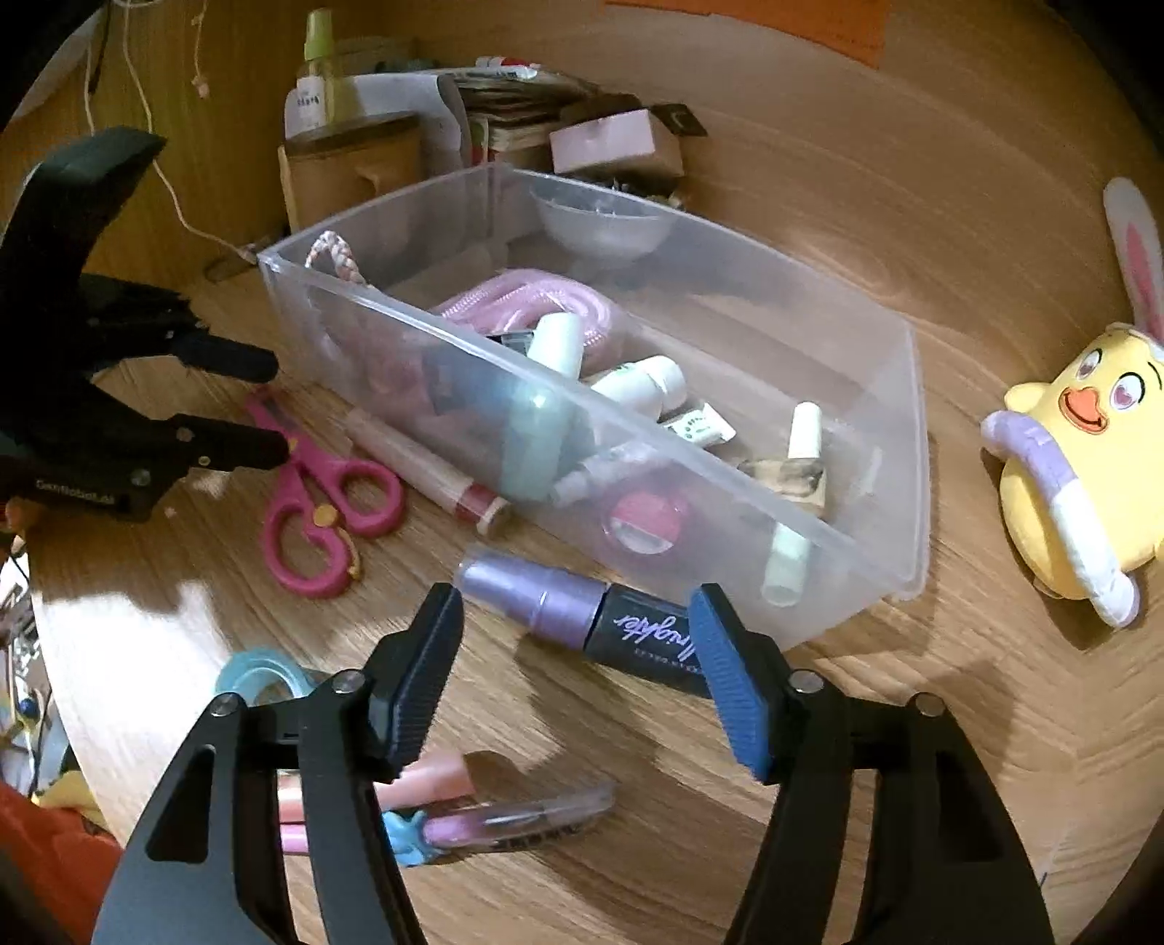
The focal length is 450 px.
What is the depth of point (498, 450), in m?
0.142
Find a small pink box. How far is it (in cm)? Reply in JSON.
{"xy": [624, 142], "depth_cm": 22.0}
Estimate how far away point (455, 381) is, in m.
0.127
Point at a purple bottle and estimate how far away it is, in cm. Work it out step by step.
Location: (632, 631)
Endpoints: (577, 650), (601, 581)
Size in the image = √((601 − 577)² + (650 − 581)²) = 73 px
True size ≈ 2.1 cm
Distance from the camera = focal length × true size / size in the image = 450 × 2.1 / 73 = 12.9 cm
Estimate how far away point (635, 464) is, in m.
0.107
